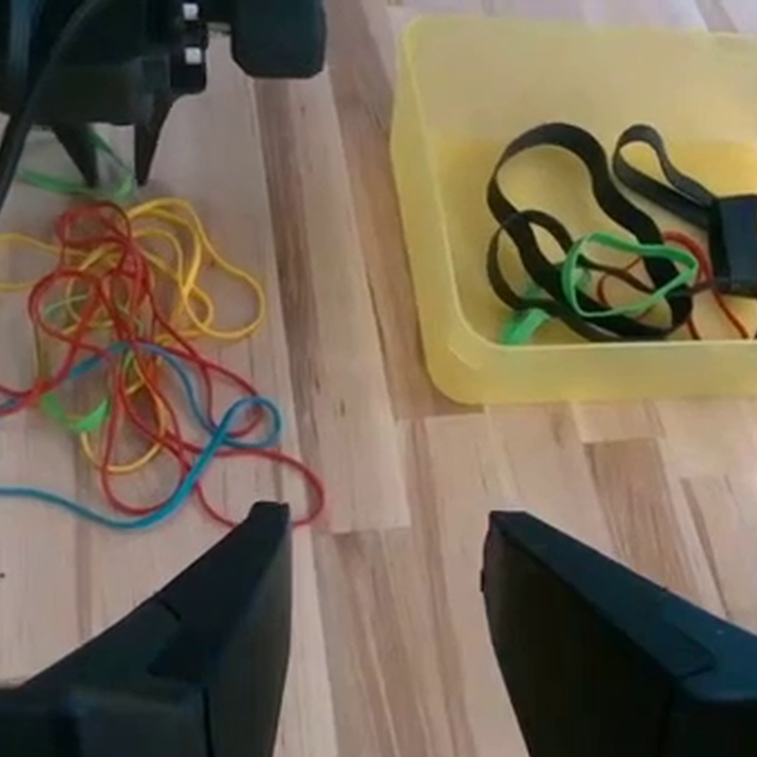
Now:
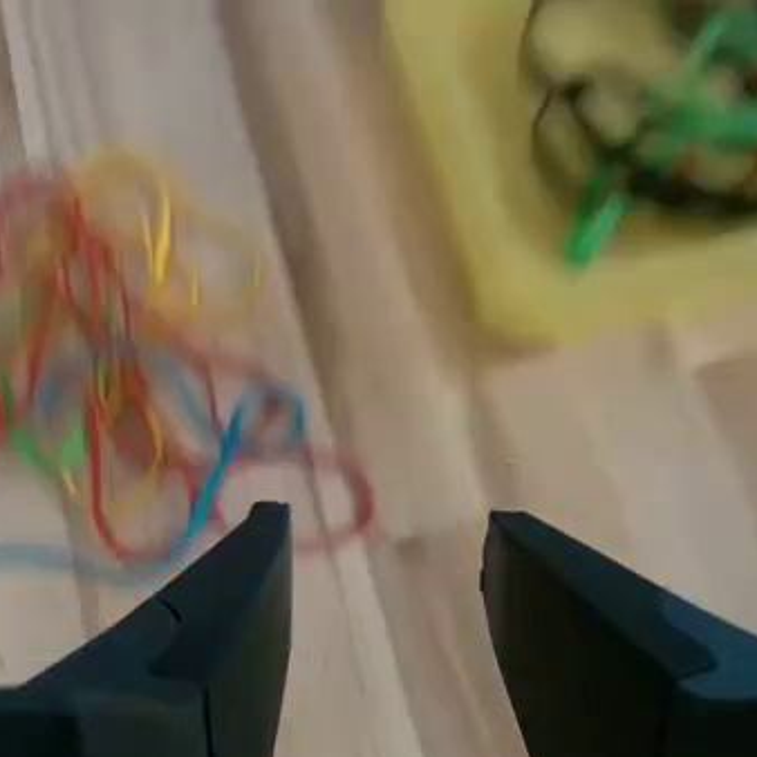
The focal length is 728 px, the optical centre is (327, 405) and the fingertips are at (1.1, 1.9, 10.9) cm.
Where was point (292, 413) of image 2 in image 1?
[271, 421]
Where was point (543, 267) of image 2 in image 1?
[481, 348]
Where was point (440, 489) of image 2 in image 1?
[378, 498]
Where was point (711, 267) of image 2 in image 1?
[610, 365]
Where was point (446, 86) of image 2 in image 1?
[429, 202]
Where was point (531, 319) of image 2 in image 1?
[468, 379]
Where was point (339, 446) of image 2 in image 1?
[303, 453]
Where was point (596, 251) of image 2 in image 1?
[524, 342]
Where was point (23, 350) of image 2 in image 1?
[66, 336]
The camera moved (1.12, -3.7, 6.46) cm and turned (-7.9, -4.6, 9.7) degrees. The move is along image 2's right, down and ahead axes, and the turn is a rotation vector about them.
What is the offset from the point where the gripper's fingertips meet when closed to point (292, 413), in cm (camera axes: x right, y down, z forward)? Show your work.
In image 1: (271, 421)
Lens distortion: small
Without the rotation = (271, 421) rotated by (7.9, 4.6, -9.7) degrees = (324, 325)
Shift in y = 325 - 413 = -88 px
Pixels from centre = 325 - 405 = -80 px
Depth = (focal length × move down - pixels from centre × move ahead) / shift = (728 × (-3.7) - (-80) × 6.46) / (-88) = (-2693.6 - (-516.8)) / (-88) = -2176.8 / (-88) = 24.7 cm
Right of the camera = (x - centre x) × depth / focal length = (292 - 327) × 24.7 / 728 = -1.2 cm
Down from the camera = (y - centre y) × depth / focal length = (413 - 405) × 24.7 / 728 = 0.3 cm
From the fingertips = (right, down, depth) - fingertips = (-1.2, 0.3, 24.7) - (1.1, 1.9, 10.9) = (-2.3, -1.6, 13.8) cm
Would the fingertips close on that exact spot? no
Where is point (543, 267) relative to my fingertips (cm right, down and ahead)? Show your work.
In image 1: (481, 348)
Lens distortion: small
Without the rotation = (481, 348) rotated by (7.9, 4.6, -9.7) degrees = (526, 212)
Shift in y = 212 - 267 = -55 px
Pixels from centre = 212 - 405 = -193 px
Depth = (focal length × move down - pixels from centre × move ahead) / shift = (728 × (-3.7) - (-193) × 6.46) / (-55) = (-2693.6 - (-1246.78)) / (-55) = -1446.82 / (-55) = 26.3 cm
Right of the camera = (x - centre x) × depth / focal length = (543 - 327) × 26.3 / 728 = 7.8 cm
Down from the camera = (y - centre y) × depth / focal length = (267 - 405) × 26.3 / 728 = -5.0 cm
From the fingertips = (right, down, depth) - fingertips = (7.8, -5.0, 26.3) - (1.1, 1.9, 10.9) = (6.7, -6.9, 15.4) cm
Would the fingertips close on that exact spot? no
